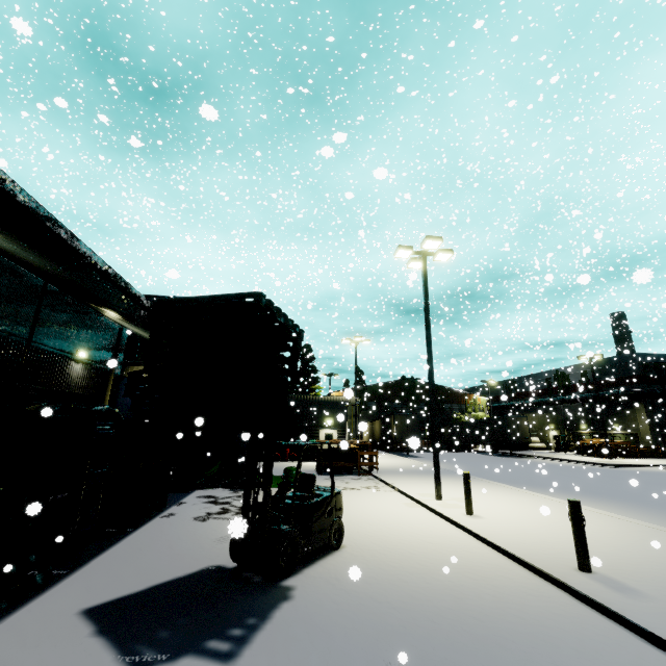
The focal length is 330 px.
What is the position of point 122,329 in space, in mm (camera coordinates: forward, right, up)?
(18875, -11944, 206)

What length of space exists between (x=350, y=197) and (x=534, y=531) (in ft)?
30.0

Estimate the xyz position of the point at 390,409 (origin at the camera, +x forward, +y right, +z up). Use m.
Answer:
(49.38, 8.56, -11.34)

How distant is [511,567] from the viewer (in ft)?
21.2

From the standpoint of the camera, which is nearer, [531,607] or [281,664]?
[281,664]

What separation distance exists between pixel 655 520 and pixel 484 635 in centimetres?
1067

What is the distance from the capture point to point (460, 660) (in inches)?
151

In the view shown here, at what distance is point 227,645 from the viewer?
13.1ft

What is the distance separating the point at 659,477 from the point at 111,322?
34426mm

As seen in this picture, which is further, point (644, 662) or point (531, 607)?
point (531, 607)

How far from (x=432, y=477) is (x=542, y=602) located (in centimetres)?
1293

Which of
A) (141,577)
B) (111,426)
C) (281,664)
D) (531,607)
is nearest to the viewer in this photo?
(281,664)

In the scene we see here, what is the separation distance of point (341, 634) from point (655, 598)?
4.83 metres

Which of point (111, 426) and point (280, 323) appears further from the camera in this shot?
point (111, 426)

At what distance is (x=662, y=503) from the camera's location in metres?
13.3

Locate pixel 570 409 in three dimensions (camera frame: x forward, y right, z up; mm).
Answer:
(44281, 31620, -10171)

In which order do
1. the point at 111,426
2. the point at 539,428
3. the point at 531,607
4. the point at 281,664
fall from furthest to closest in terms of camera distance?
the point at 539,428 > the point at 111,426 > the point at 531,607 > the point at 281,664

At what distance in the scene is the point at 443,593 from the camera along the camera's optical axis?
538cm

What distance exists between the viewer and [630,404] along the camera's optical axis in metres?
36.6

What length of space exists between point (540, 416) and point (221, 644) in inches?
2224

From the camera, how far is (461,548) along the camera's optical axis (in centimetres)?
744

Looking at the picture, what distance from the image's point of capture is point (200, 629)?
171 inches

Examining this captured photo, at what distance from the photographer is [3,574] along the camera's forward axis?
15.8ft
